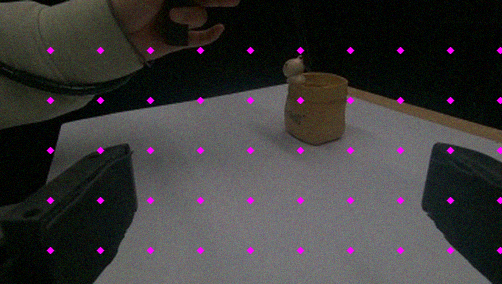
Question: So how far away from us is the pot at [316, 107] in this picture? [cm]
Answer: About 35.7 centimetres.

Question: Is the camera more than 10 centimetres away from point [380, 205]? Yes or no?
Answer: Yes.

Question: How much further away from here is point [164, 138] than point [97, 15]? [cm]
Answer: About 14.1 centimetres.

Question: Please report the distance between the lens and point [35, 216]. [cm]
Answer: About 5.3 centimetres.

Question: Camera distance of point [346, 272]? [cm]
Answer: About 20.2 centimetres.

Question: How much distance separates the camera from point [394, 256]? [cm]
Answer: About 21.2 centimetres.

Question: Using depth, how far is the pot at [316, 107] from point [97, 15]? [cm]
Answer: About 25.2 centimetres.

